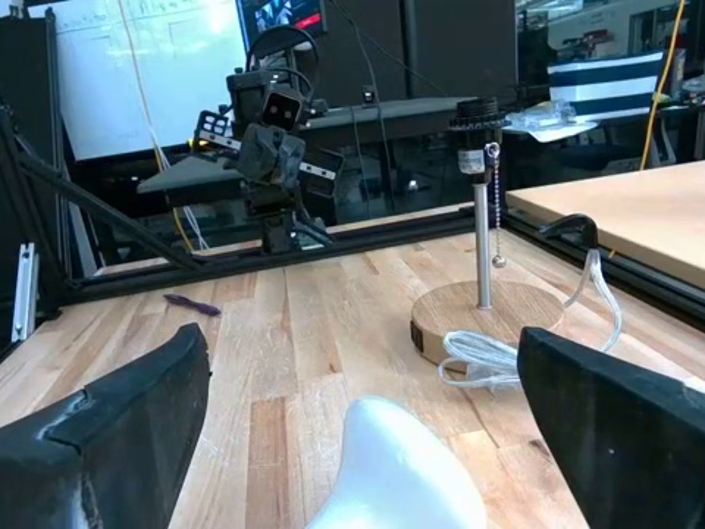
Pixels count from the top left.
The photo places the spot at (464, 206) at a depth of 92 cm.
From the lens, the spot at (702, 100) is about 243 cm away.
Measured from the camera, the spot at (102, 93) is 265 cm away.
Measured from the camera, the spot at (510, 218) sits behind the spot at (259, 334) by 24 cm.
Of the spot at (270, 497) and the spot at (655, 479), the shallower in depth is the spot at (655, 479).
